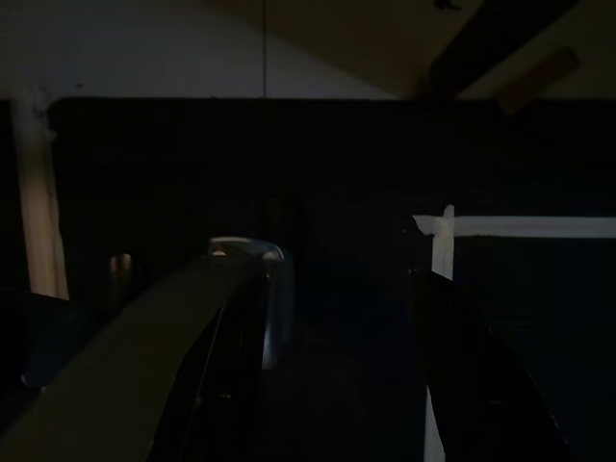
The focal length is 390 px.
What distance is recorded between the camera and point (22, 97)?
25.02 inches

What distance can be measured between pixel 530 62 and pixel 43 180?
809 millimetres

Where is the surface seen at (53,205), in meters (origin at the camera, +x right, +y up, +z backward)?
(-0.422, 0.034, -0.643)

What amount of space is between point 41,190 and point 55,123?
11.2cm

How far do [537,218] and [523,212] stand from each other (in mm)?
25

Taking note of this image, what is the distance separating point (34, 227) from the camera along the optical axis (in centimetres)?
64.6

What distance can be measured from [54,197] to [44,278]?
0.14 meters

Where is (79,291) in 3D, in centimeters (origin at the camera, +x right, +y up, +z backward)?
(-38.5, -11.0, -65.3)

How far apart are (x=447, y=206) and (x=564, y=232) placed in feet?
0.63

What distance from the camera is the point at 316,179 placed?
0.63 meters

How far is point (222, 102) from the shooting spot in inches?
24.81

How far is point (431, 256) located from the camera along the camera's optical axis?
24.73 inches

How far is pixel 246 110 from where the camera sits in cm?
63.0

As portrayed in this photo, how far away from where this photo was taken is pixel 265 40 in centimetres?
62.8

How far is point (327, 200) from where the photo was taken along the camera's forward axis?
62.9 centimetres

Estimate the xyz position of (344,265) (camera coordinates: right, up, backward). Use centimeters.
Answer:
(5.9, -6.3, -63.0)

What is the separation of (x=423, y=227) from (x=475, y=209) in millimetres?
90

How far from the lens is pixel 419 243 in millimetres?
630
